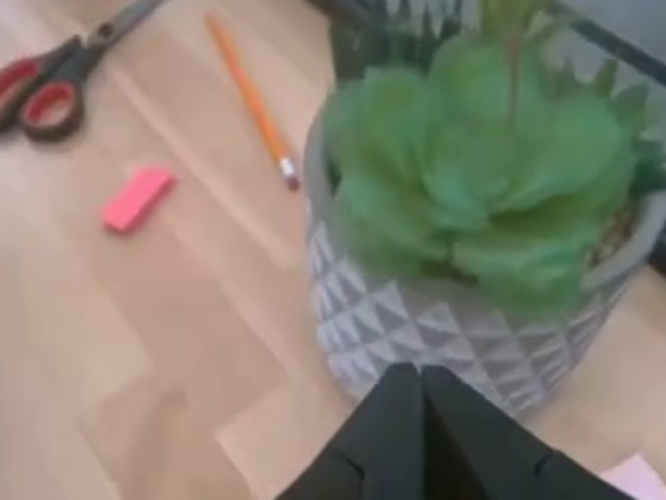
- From the camera's view, to catch the red-handled scissors before it topples sideways into the pink eraser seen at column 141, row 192, put the support on its left or right side?
- Right
- Placing cropped thumbnails of the pink eraser and the red-handled scissors side by side in their original left-to-right order, which would be at the left end, the pink eraser or the red-handled scissors?
- The red-handled scissors
